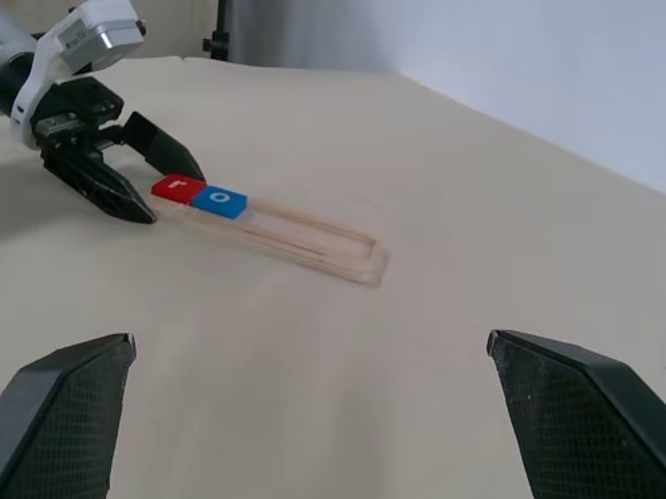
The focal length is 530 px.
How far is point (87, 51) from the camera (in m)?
0.327
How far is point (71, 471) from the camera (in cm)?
7.2
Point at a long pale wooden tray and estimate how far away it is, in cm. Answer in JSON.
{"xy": [339, 251], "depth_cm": 36.6}
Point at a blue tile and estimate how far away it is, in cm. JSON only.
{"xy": [229, 204], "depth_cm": 38.5}
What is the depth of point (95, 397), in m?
0.083
